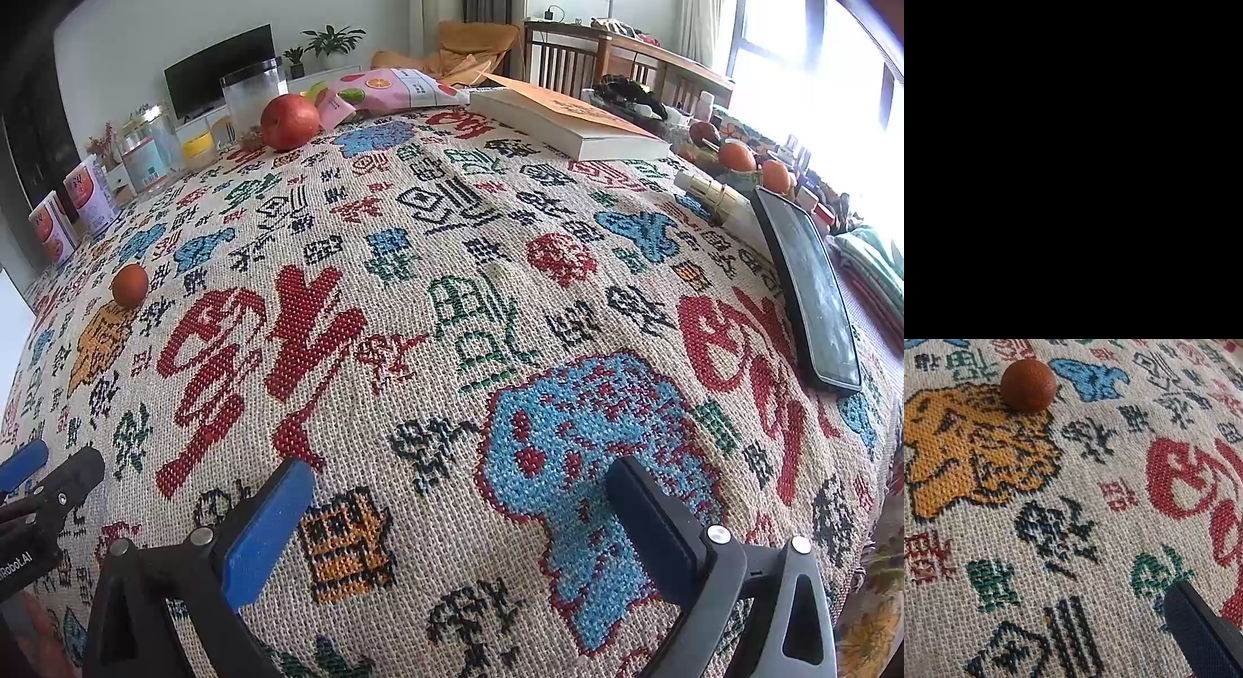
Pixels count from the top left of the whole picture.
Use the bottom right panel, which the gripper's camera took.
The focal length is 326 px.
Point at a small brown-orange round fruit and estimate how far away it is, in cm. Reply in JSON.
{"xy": [1028, 386], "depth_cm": 16.8}
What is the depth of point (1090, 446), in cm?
17.6
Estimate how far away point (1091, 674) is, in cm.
10.6
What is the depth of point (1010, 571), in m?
0.126
